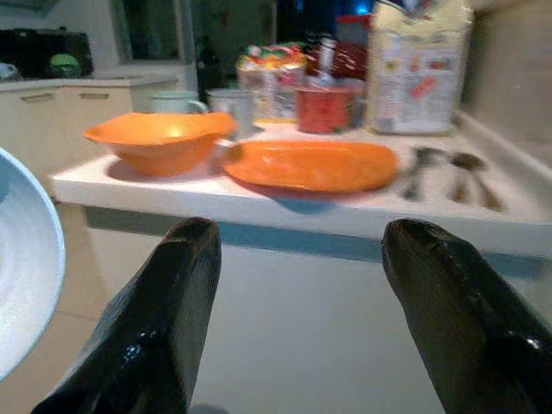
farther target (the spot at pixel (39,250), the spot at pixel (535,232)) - The spot at pixel (535,232).
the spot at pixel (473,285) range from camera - 0.064 m.
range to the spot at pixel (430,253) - 0.077 m.
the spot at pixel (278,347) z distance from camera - 0.484 m.
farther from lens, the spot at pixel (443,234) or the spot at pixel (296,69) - The spot at pixel (296,69).
